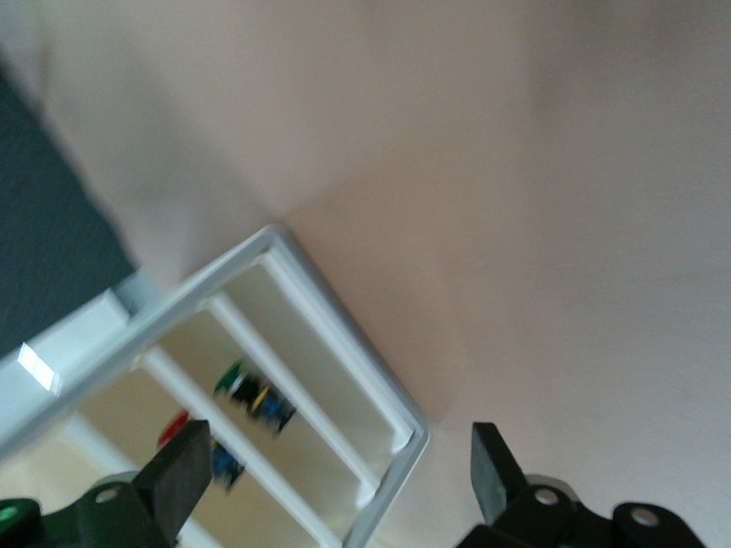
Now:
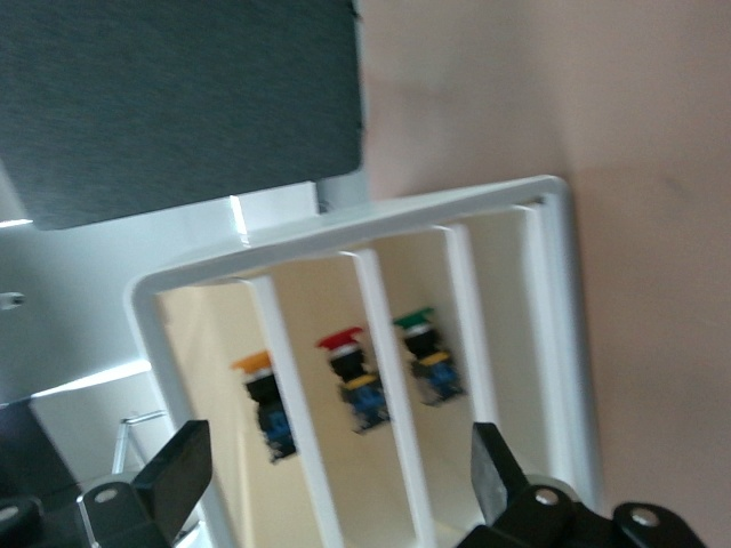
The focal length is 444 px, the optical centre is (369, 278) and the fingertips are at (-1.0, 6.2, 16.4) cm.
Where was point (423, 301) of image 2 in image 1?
[230, 359]
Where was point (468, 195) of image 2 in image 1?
[216, 268]
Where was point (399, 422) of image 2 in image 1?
[253, 465]
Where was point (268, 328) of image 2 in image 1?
[100, 457]
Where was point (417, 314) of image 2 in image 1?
[231, 372]
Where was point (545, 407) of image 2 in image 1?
[360, 386]
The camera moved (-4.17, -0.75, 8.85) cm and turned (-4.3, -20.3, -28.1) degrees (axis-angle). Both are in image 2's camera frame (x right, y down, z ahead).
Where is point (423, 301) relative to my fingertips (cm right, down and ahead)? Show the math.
In image 1: (230, 359)
Lens distortion: small
Without the rotation = (230, 359) rotated by (4.3, 20.3, 28.1) degrees = (374, 289)
Parallax in x = 374 − 423 = -49 px
Pixels from centre = 374 − 369 = 5 px
Depth = (focal length × move right − pixels from centre × move ahead) / parallax = (444 × (-4.17) − 5 × 8.85) / (-49) = (-1851.48 − 44.25) / (-49) = -1895.73 / (-49) = 38.7 cm
Right of the camera = (x − centre x) × depth / focal length = (423 − 369) × 38.7 / 444 = 4.7 cm
Down from the camera = (y − centre y) × depth / focal length = (301 − 278) × 38.7 / 444 = 2.0 cm
From the fingertips = (right, down, depth) − fingertips = (4.7, 2.0, 38.7) − (-1.0, 6.2, 16.4) = (5.7, -4.2, 22.3) cm
Between the fingers? no
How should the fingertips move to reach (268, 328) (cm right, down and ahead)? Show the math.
In image 1: (100, 457)
Lens distortion: small, but there's too little parallax to triangulate reliably
Estimated depth ≈ 26.4 cm
Right of the camera = (x − centre x) × depth / focal length = (268 − 369) × 26.4 / 444 = -6.0 cm
Down from the camera = (y − centre y) × depth / focal length = (328 − 278) × 26.4 / 444 = 3.0 cm
From the fingertips = (right, down, depth) − fingertips = (-6.0, 3.0, 26.4) − (-1.0, 6.2, 16.4) = (-5.0, -3.2, 10.0) cm
Between the fingers? no
